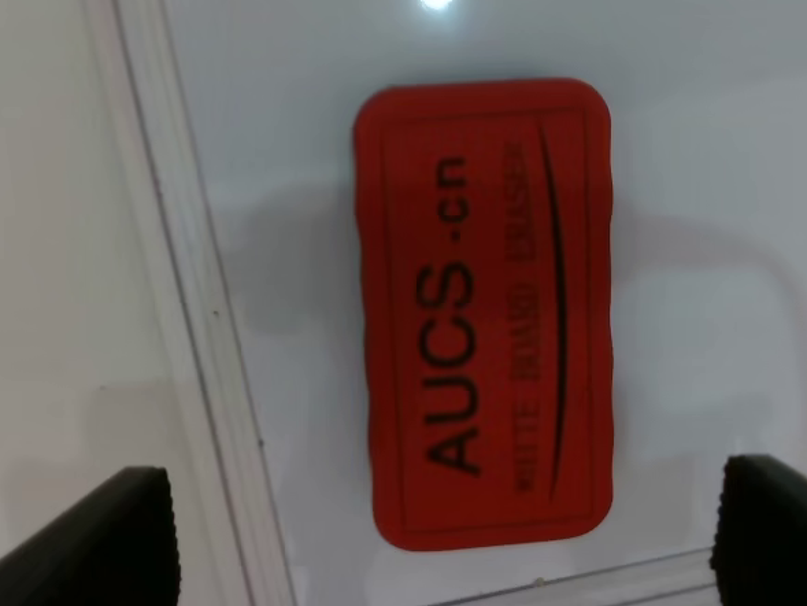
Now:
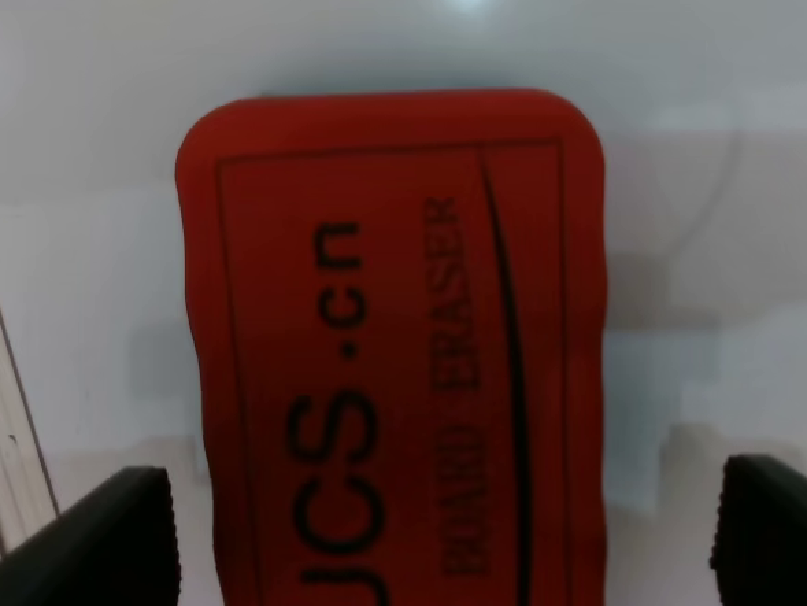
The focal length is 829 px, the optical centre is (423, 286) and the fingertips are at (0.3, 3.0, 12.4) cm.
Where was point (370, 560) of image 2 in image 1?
[466, 371]
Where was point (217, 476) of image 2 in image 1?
[370, 319]
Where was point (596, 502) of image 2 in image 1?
[606, 330]
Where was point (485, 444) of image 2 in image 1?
[538, 295]
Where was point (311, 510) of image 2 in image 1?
[430, 339]
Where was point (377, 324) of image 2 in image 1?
[473, 219]
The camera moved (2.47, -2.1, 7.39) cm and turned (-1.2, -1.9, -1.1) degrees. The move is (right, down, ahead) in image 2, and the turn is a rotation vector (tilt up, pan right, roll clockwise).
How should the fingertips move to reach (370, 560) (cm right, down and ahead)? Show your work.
Same point in image 1: (466, 371)
Lens distortion: small
Without the rotation = (466, 371) rotated by (1.2, 1.9, 1.1) degrees = (492, 355)
Disparity in y = 355 - 560 = -205 px
Pixels from centre = 355 - 286 = 69 px
Depth = (focal length · move down - pixels from centre · move ahead) / disparity = (829 · (-2.1) - 69 · 7.39) / (-205) = (-1740.9 - 509.91) / (-205) = -2250.81 / (-205) = 11.0 cm
Right of the camera = (x - centre x) · depth / focal length = (370 - 423) · 11.0 / 829 = -0.7 cm
Down from the camera = (y - centre y) · depth / focal length = (560 - 286) · 11.0 / 829 = 3.6 cm
From the fingertips = (right, down, depth) - fingertips = (-0.7, 3.6, 11.0) - (0.3, 3.0, 12.4) = (-1.0, 0.6, -1.4) cm
Between the fingers? yes
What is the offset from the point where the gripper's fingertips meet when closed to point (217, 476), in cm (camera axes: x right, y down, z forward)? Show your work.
Same point in image 1: (370, 319)
Lens distortion: small
Without the rotation = (370, 319) rotated by (1.2, 1.9, 1.1) degrees = (397, 301)
Disparity in x = 397 - 217 = 180 px
Pixels from centre = 397 - 423 = -26 px
Depth = (focal length · move right - pixels from centre · move ahead) / disparity = (829 · 2.47 - (-26) · 7.39) / 180 = (2047.63 - (-192.14)) / 180 = 2239.77 / 180 = 12.4 cm
Right of the camera = (x - centre x) · depth / focal length = (217 - 423) · 12.4 / 829 = -3.1 cm
Down from the camera = (y - centre y) · depth / focal length = (476 - 286) · 12.4 / 829 = 2.8 cm
From the fingertips = (right, down, depth) - fingertips = (-3.1, 2.8, 12.4) - (0.3, 3.0, 12.4) = (-3.4, -0.2, 0.0) cm
Between the fingers? maybe
